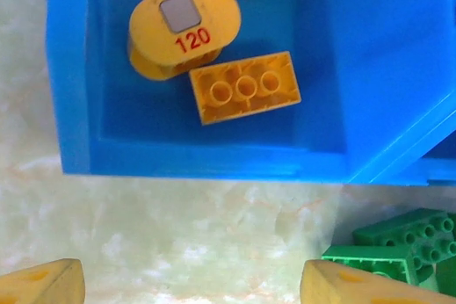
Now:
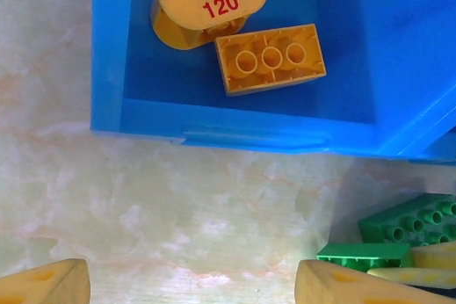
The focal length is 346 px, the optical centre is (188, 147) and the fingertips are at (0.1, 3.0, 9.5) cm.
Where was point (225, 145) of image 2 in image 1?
[200, 177]
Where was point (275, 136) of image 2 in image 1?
[248, 169]
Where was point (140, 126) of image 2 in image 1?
[111, 168]
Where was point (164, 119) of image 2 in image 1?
[134, 160]
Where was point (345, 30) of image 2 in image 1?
[319, 57]
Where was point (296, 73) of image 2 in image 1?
[271, 100]
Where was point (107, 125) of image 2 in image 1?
[78, 169]
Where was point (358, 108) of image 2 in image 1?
[331, 135]
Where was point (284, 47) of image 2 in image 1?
[258, 75]
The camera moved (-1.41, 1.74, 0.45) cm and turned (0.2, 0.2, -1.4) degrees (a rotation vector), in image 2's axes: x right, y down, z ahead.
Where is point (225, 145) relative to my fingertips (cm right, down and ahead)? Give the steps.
Same point in image 1: (200, 177)
Lens distortion: small
Corrected for the turn = (200, 177) rotated by (-0.2, -0.2, 1.4) degrees = (198, 178)
Disparity in y = 178 - 145 = 33 px
Pixels from centre = 178 - 147 = 31 px
Depth = (focal length × move down - pixels from centre × move ahead) / disparity = (346 × 1.74 - 31 × 0.45) / 33 = (602.04 - 13.95) / 33 = 588.09 / 33 = 17.8 cm
Right of the camera = (x - centre x) × depth / focal length = (225 - 188) × 17.8 / 346 = 1.9 cm
Down from the camera = (y - centre y) × depth / focal length = (145 - 147) × 17.8 / 346 = -0.1 cm
Offset = (right, down, depth) - fingertips = (1.9, -0.1, 17.8) - (0.1, 3.0, 9.5) = (1.8, -3.1, 8.3) cm
Between the fingers? no
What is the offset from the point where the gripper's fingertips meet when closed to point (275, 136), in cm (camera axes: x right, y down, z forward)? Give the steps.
Same point in image 1: (248, 169)
Lens distortion: small
Corrected for the turn = (248, 169) rotated by (-0.2, -0.2, 1.4) degrees = (246, 172)
Disparity in y = 172 - 136 = 36 px
Pixels from centre = 172 - 147 = 25 px
Depth = (focal length × move down - pixels from centre × move ahead) / disparity = (346 × 1.74 - 25 × 0.45) / 36 = (602.04 - 11.25) / 36 = 590.79 / 36 = 16.4 cm
Right of the camera = (x - centre x) × depth / focal length = (275 - 188) × 16.4 / 346 = 4.1 cm
Down from the camera = (y - centre y) × depth / focal length = (136 - 147) × 16.4 / 346 = -0.5 cm
Offset = (right, down, depth) - fingertips = (4.1, -0.5, 16.4) - (0.1, 3.0, 9.5) = (4.0, -3.5, 6.9) cm
Between the fingers? no
